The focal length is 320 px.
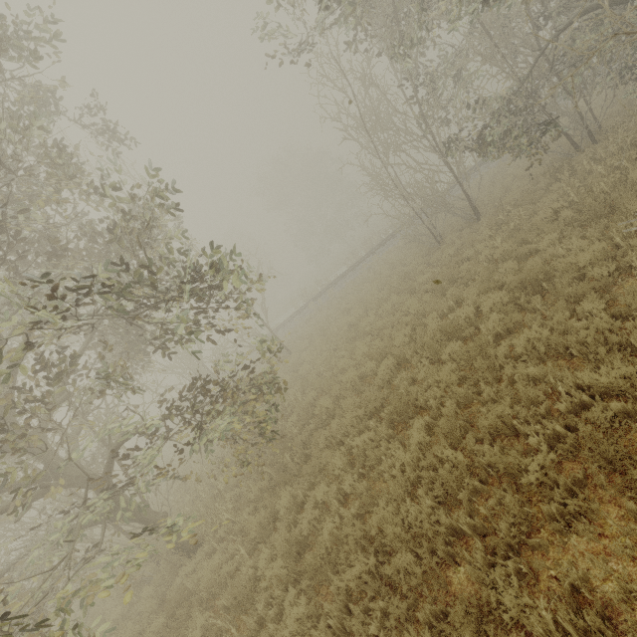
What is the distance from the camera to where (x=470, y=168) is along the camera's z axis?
2427 cm

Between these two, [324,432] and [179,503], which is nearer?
[324,432]

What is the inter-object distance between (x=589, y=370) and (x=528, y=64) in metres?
11.2

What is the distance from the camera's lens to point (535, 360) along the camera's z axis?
551 cm

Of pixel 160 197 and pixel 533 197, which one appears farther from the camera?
pixel 533 197

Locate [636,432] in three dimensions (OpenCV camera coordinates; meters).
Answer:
(3.92, 1.40, 3.92)

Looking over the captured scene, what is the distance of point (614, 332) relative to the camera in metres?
5.16

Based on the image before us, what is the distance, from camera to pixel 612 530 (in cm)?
337

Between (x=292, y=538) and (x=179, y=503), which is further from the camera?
(x=179, y=503)

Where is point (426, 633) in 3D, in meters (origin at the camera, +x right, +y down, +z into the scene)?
(1.18, 3.44, 3.48)

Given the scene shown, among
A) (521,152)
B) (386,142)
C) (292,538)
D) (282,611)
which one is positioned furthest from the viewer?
(386,142)

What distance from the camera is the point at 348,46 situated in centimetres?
1023

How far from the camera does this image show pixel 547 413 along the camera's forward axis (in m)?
4.84

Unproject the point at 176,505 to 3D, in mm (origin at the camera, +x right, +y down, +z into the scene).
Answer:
(-5083, 6688, 11414)

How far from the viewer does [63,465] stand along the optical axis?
5676mm

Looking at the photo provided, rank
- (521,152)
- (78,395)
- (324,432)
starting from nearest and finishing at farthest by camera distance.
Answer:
(324,432) < (78,395) < (521,152)

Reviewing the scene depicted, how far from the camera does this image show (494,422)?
4898 mm

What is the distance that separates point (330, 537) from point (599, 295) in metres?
6.27

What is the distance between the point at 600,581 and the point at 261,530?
19.8 feet

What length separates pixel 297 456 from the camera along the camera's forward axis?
8617 mm

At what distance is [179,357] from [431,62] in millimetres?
18860
